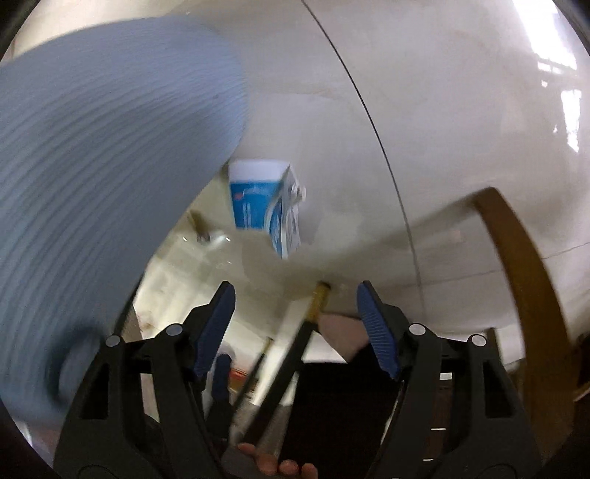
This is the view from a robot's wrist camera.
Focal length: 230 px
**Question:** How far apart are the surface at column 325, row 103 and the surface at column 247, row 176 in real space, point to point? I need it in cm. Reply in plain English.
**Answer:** The surface at column 247, row 176 lies at a distance from the surface at column 325, row 103 of about 9.7 centimetres.

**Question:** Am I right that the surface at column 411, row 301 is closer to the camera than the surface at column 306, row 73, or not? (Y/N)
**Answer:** N

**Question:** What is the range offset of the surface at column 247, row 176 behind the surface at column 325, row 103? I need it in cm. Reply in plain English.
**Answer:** Measured from the camera, the surface at column 247, row 176 sits behind the surface at column 325, row 103 by 5.4 centimetres.

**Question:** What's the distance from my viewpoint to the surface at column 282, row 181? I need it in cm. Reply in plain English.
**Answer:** In camera coordinates, the surface at column 282, row 181 has a depth of 20.9 centimetres.

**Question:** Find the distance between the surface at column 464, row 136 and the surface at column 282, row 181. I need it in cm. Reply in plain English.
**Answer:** As the crow flies, the surface at column 464, row 136 to the surface at column 282, row 181 is 16.5 centimetres.

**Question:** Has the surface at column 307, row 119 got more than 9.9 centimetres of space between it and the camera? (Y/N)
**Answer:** Y

